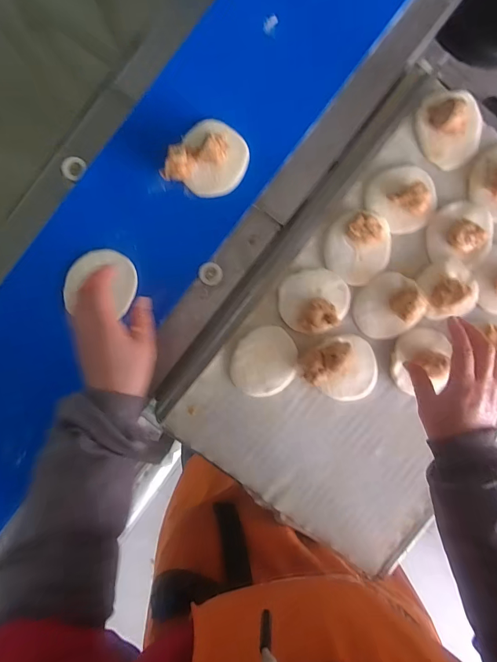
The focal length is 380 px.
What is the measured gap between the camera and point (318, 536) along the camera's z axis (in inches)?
20.81

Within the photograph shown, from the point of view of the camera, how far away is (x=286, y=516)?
1.733ft

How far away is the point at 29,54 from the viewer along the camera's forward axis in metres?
1.38

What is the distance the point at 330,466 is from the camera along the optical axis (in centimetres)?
52.7

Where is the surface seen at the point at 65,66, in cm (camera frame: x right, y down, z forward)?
(-71.0, -102.7, 145.7)

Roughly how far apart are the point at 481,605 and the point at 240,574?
256 millimetres

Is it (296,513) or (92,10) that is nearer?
(296,513)

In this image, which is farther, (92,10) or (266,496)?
(92,10)

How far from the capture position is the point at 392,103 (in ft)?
1.67

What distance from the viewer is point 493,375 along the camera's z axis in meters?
0.42

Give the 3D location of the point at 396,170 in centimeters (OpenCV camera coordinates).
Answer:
(19.7, -21.4, 50.2)

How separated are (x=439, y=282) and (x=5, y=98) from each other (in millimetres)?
1630

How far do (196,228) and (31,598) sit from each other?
44.0 centimetres

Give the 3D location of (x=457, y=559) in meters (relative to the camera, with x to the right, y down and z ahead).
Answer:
(0.223, 0.244, 0.402)

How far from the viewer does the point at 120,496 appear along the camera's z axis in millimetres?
367

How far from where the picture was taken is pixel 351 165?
516 millimetres

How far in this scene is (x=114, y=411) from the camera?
0.37m

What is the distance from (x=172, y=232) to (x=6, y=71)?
54.54 inches

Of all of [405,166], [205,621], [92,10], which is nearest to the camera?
[205,621]

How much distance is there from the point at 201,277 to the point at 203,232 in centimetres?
6.2

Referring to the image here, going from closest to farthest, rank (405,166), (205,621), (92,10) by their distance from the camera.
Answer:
(205,621) < (405,166) < (92,10)

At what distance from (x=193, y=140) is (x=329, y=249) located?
0.742ft
